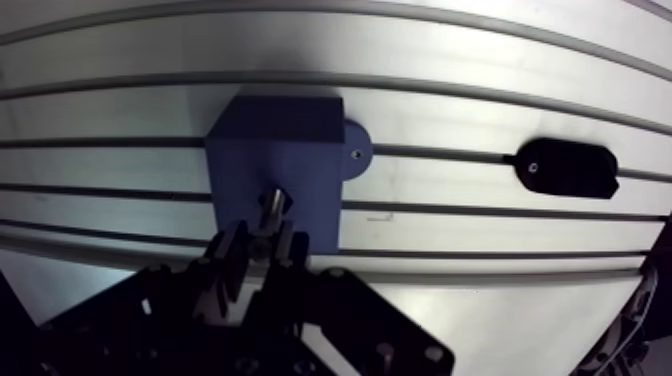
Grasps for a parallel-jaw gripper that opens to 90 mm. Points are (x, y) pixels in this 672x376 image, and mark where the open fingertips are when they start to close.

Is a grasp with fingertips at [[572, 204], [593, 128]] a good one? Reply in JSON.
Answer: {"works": true}

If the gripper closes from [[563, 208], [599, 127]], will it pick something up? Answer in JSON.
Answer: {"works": true}

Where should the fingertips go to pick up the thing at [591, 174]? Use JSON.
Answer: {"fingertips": [[570, 200], [585, 133]]}

